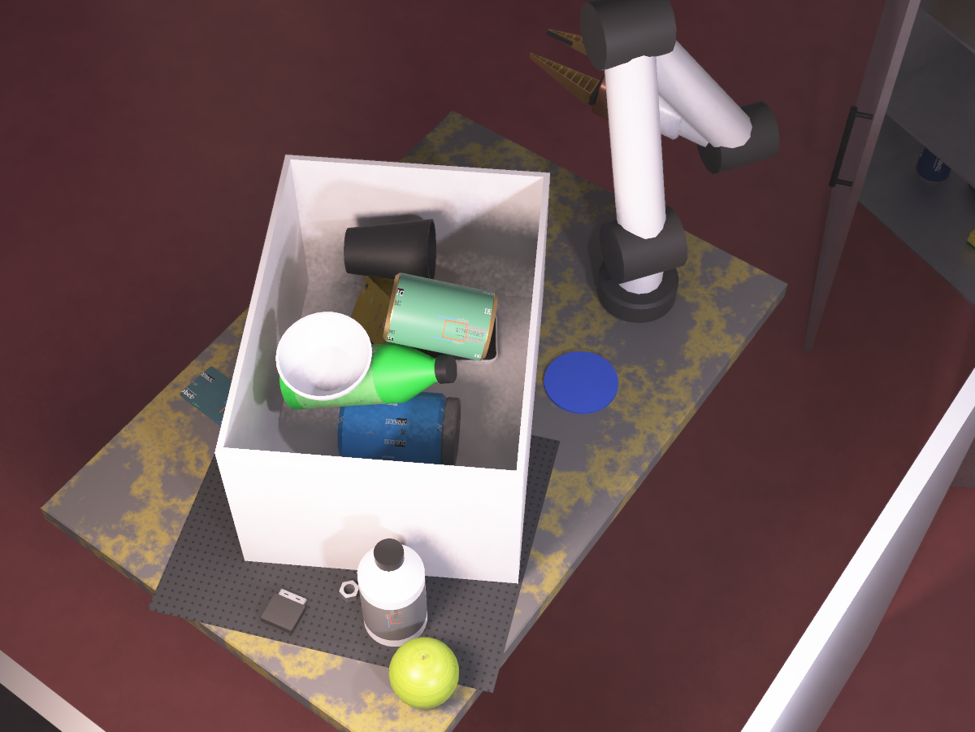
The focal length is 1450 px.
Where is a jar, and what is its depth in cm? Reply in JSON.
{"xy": [402, 430], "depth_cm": 158.8}
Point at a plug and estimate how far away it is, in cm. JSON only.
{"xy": [284, 611], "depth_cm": 153.7}
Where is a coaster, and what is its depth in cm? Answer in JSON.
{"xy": [581, 382], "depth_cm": 171.9}
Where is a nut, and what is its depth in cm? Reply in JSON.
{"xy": [348, 586], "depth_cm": 155.9}
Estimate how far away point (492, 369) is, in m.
1.731
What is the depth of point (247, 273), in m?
2.750
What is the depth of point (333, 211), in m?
1.699
